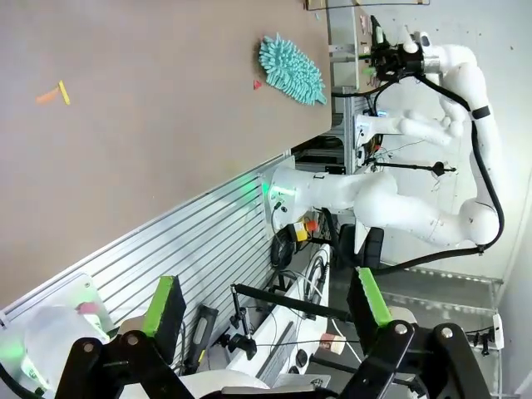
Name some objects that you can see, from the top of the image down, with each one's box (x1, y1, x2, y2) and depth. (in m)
teal microfiber duster: [259, 33, 327, 105]; 0.677 m
orange piece: [36, 86, 59, 105]; 0.256 m
small red object: [305, 220, 318, 232]; 1.159 m

